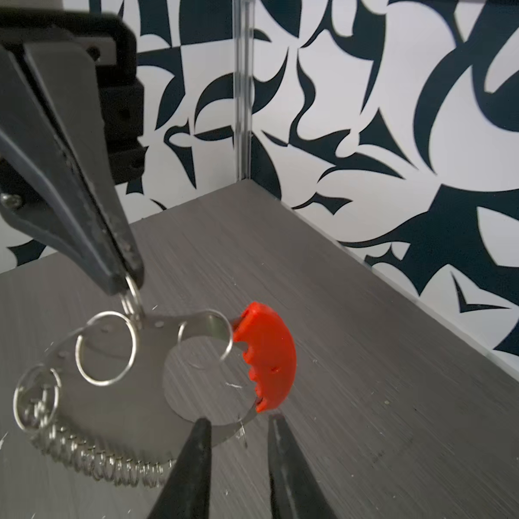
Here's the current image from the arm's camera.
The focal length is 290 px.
**Question:** How far from the tips of my gripper is the red-orange grip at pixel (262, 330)? Measure in inches. Digits only.
**Answer:** 1.8

